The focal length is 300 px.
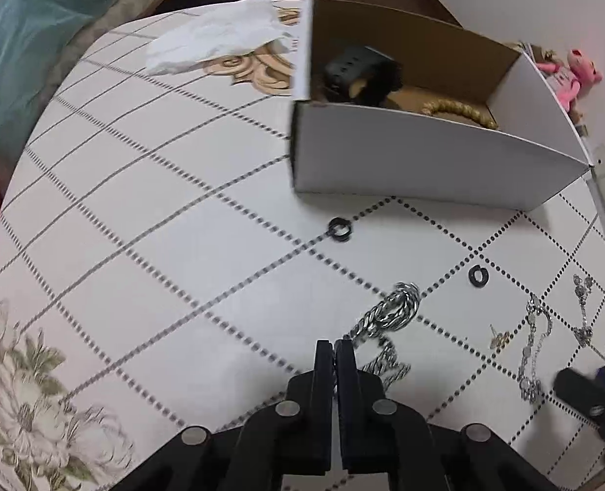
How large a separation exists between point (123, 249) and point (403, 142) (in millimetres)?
158

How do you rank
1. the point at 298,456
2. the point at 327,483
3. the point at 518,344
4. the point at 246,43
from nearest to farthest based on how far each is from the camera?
1. the point at 298,456
2. the point at 327,483
3. the point at 518,344
4. the point at 246,43

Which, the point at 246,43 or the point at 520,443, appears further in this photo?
the point at 246,43

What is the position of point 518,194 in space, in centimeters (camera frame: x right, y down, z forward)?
(13.8, -3.7, 15.7)

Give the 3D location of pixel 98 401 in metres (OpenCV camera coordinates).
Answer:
(-0.115, 0.081, 0.121)

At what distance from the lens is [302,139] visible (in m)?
0.126

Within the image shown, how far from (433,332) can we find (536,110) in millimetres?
181

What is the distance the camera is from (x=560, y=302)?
0.506 feet

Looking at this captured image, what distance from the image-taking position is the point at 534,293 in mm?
156

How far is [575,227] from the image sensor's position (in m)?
0.180

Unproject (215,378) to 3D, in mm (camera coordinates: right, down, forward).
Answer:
(-44, 64, 132)

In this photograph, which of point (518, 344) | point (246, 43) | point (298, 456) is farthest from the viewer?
point (246, 43)

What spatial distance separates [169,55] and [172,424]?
281mm

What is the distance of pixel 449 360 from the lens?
0.139 meters

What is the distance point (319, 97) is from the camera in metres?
0.197

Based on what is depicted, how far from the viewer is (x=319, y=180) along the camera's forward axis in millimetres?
159

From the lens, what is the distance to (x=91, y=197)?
0.541 feet

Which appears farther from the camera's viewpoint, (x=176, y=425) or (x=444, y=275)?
(x=444, y=275)

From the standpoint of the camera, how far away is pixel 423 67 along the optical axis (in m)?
0.194

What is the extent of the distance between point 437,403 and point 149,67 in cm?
33.2

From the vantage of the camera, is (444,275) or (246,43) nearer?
(444,275)

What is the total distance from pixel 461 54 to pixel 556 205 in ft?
0.481

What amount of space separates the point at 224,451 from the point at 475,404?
5.54 inches
